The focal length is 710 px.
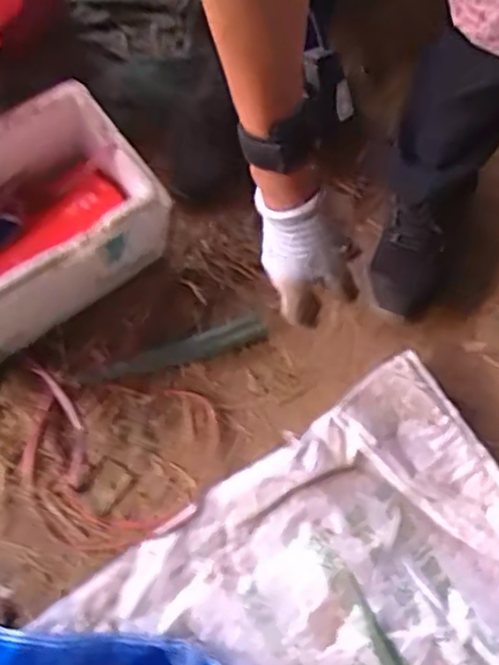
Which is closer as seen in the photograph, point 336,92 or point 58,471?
point 336,92

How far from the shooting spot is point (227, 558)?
0.76 m

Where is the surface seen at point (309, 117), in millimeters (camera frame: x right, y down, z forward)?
(39, -142, 478)

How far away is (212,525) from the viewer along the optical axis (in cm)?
77.3

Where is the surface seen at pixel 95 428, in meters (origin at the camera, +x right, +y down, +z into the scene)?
(-0.177, 0.112, 0.801)

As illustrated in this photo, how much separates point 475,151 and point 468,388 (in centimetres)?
27.6

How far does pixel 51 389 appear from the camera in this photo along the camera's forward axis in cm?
81.3

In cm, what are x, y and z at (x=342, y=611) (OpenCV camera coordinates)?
(9.9, 30.0, 74.3)

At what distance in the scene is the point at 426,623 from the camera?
2.413 ft

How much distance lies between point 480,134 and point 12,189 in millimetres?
502

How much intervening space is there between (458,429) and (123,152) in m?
0.48

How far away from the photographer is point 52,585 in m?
0.76

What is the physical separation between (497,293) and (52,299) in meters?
0.54

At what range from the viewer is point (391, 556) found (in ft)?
2.51

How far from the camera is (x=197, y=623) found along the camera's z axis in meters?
0.74

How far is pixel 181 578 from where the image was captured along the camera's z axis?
76.0 cm

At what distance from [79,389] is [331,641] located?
39.1cm

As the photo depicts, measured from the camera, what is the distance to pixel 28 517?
2.548 feet

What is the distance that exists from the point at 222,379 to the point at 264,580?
0.23 metres
